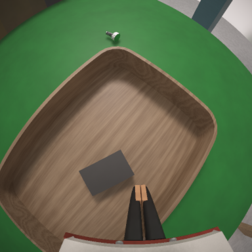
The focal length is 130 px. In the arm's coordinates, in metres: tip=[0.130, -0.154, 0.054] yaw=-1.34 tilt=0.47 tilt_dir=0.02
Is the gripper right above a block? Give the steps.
Block: at (106, 172)
Spot straight below the gripper: (136, 184)
Gap right in the picture ≈ -0.038 m
Gap up in the picture ≈ 0.017 m
Picture right, in the arm's axes = (cos(yaw), sin(yaw)) = (cos(-1.34), sin(-1.34)) = (0.229, -0.973)
Picture up, in the arm's axes = (-sin(yaw), cos(yaw)) = (0.973, 0.229)
Move = gap right × picture right + gap up × picture up = -0.038 × (0.229, -0.973) + 0.017 × (0.973, 0.229) = (0.008, 0.041) m
New position = tip + move = (0.130, -0.154) + (0.008, 0.041) = (0.138, -0.113) m
Length of the move = √(0.008² + 0.041²) = 0.042 m
Lined up (within 0.02 m)? 0.042 ≥ 0.02, so no
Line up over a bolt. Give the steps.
Bolt: at (114, 36)
Spot straight below the gripper: (136, 184)
Gap right in the picture ≈ -0.041 m
Gap up in the picture ≈ 0.252 m
Picture right, in the arm's axes = (cos(yaw), sin(yaw)) = (cos(-1.34), sin(-1.34)) = (0.229, -0.973)
Picture up, in the arm's axes = (-sin(yaw), cos(yaw)) = (0.973, 0.229)
Move = gap right × picture right + gap up × picture up = -0.041 × (0.229, -0.973) + 0.252 × (0.973, 0.229) = (0.236, 0.098) m
New position = tip + move = (0.130, -0.154) + (0.236, 0.098) = (0.366, -0.056) m
Length of the move = √(0.236² + 0.098²) = 0.256 m
Lined up before the move (within 0.02 m)? 0.256 ≥ 0.02, so no
